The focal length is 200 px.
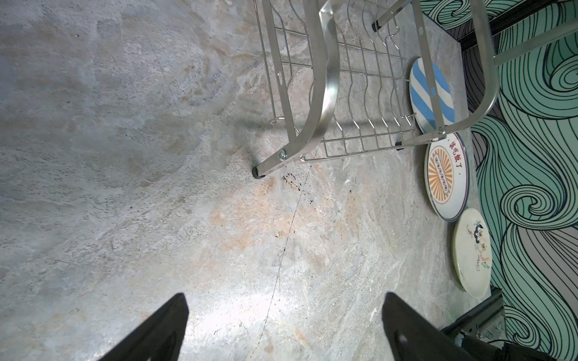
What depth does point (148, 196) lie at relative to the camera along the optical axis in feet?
0.628

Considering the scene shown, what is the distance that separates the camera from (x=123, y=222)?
18.1 centimetres

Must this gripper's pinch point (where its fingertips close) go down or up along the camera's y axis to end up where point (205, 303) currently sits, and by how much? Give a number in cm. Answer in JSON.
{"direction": "down", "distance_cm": 6.3}

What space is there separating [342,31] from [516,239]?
71.6cm

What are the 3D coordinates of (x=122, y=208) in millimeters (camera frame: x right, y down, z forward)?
(-146, 19, 181)

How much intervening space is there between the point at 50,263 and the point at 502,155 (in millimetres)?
948

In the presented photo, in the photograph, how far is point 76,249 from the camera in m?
0.164

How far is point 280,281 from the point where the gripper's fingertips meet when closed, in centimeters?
16.8

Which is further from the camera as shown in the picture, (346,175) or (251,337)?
(346,175)

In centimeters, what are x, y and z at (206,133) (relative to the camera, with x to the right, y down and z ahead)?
(-8.7, -5.3, 22.4)

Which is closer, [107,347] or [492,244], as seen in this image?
[107,347]

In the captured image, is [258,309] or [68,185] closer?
[68,185]

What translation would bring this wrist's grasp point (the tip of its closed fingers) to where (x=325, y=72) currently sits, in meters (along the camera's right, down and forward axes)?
(0.024, -0.113, 0.025)

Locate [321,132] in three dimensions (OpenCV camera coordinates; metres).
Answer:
(0.024, -0.034, 0.139)

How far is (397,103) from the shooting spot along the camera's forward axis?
42.1 cm

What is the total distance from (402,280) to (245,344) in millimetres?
297

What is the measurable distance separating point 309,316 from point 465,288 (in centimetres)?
43.4

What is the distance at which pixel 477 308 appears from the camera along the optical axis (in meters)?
0.510

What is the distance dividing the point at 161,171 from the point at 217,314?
5.84 inches

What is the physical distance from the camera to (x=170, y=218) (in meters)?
0.199

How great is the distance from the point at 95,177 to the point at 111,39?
122mm

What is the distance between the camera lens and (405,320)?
77mm

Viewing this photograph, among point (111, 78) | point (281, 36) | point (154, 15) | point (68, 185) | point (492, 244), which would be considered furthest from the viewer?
point (492, 244)

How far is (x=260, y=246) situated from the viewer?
0.796ft

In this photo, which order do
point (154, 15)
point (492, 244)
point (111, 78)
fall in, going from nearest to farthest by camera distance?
point (111, 78), point (154, 15), point (492, 244)

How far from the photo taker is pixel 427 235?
430 mm

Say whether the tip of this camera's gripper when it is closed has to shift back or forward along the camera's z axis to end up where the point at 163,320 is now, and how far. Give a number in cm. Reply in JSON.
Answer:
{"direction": "back", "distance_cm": 1.8}
